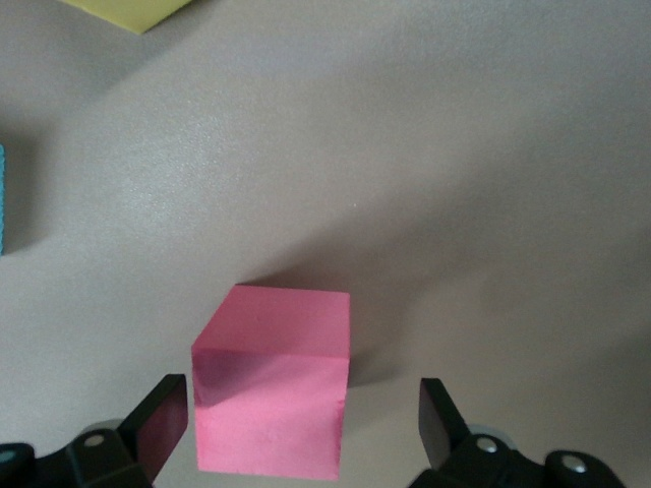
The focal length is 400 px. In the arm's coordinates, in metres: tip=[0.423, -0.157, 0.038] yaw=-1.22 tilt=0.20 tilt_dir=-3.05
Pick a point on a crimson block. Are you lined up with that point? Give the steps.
Crimson block: pixel (273, 381)
Going straight down, the gripper lands at: (303, 397)
Gap right in the image ≈ -0.010 m
Gap up in the image ≈ 0.015 m
Image right, in the arm's axes = (cos(yaw), sin(yaw)) = (cos(-1.22), sin(-1.22)) = (0.344, -0.939)
Image up, in the arm's axes = (-sin(yaw), cos(yaw)) = (0.939, 0.344)
Move = gap right × image right + gap up × image up = -0.010 × (0.344, -0.939) + 0.015 × (0.939, 0.344) = (0.011, 0.015) m
Goal = tip + move = (0.423, -0.157) + (0.011, 0.015) = (0.434, -0.142) m
Length of the move = √(0.011² + 0.015²) = 0.019 m
Lined up (within 0.02 m)? 0.019 < 0.02, so yes
